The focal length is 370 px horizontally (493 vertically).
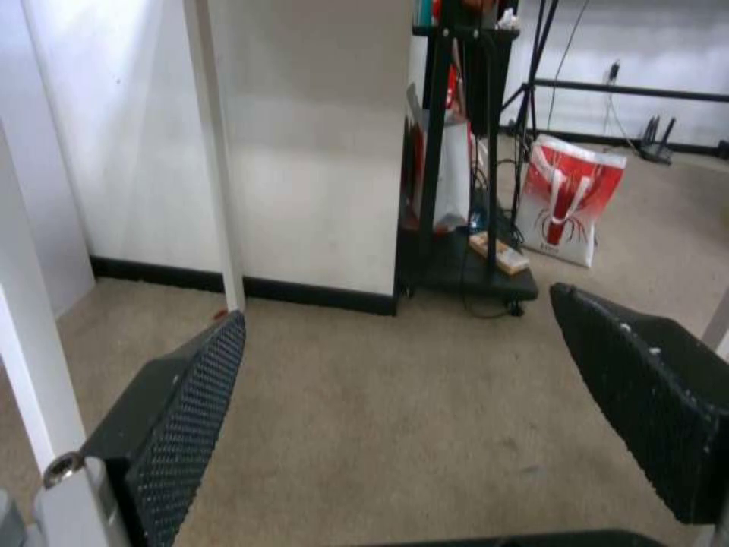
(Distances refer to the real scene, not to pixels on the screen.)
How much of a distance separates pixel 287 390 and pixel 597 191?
110.8cm

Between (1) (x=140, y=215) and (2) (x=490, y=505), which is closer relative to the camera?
(2) (x=490, y=505)

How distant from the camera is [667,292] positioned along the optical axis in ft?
4.095

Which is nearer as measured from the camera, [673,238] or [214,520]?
[214,520]

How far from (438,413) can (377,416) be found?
0.135m

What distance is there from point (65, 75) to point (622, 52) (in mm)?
3107

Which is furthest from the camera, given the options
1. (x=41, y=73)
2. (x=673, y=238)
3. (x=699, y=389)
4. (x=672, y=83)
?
(x=672, y=83)

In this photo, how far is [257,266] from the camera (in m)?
1.041

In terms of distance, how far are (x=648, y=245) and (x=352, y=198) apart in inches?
52.49

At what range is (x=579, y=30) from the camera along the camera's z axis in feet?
8.202

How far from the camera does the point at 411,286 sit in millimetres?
1089

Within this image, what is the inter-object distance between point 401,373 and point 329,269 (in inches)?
11.68

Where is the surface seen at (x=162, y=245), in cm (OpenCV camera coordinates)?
(-57.8, -7.9, 105.1)

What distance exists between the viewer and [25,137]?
0.846 metres

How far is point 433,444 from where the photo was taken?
752 millimetres

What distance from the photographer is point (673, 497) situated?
72 millimetres

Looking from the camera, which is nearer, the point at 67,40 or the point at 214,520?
the point at 214,520

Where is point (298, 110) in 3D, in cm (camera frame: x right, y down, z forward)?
(-15.6, -30.4, 86.8)

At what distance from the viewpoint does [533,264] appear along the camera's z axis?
1327mm

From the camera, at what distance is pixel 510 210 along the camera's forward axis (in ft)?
4.902

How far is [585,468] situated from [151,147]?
3.746 feet

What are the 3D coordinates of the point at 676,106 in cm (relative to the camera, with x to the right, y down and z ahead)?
(219.5, -93.2, 256.6)

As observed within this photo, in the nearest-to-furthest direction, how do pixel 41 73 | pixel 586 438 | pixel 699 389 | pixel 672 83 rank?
pixel 699 389, pixel 586 438, pixel 41 73, pixel 672 83
